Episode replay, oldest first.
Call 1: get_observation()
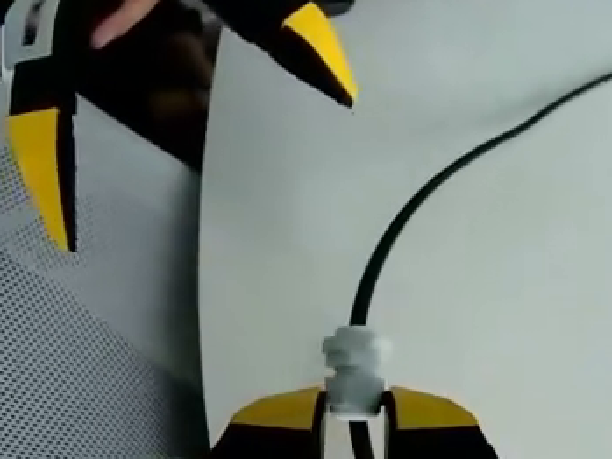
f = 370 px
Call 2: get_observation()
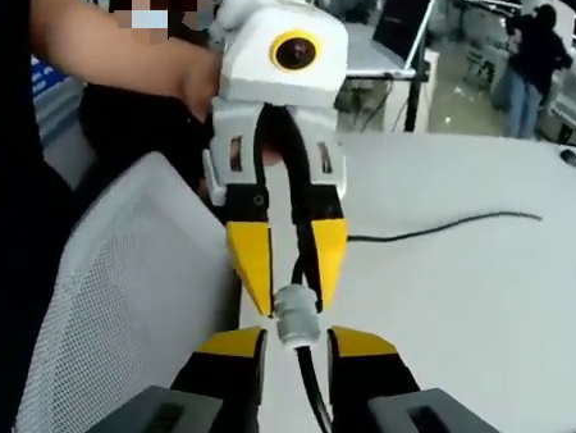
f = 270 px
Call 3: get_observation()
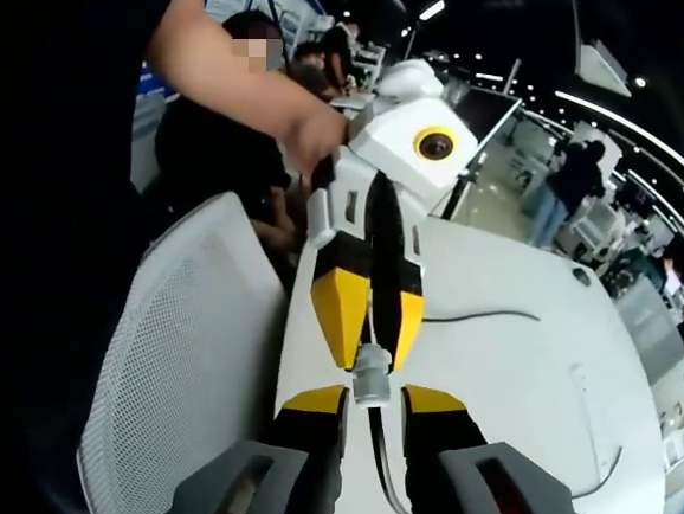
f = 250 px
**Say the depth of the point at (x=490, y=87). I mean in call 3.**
134.8 inches

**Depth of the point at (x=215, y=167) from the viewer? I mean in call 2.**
5.6 inches

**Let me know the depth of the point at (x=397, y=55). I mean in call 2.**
19.8 inches

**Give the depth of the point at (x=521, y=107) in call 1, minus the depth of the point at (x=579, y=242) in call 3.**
-62.6 inches

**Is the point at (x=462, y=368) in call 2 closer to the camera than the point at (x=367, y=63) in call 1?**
yes

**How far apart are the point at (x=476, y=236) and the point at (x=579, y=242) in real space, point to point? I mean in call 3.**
101.2 inches

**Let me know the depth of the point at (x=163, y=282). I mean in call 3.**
7.8 inches

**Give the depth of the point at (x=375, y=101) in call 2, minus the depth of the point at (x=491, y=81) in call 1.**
71.0 inches

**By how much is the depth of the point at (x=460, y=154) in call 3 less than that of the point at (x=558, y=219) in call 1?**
3.3 inches

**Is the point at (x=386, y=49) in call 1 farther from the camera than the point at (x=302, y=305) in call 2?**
yes

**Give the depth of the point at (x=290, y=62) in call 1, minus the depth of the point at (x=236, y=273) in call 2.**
-8.4 inches

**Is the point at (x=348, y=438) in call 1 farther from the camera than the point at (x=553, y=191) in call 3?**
no

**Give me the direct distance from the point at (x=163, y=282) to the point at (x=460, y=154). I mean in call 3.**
10.4 inches

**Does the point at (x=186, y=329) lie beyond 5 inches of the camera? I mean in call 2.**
yes

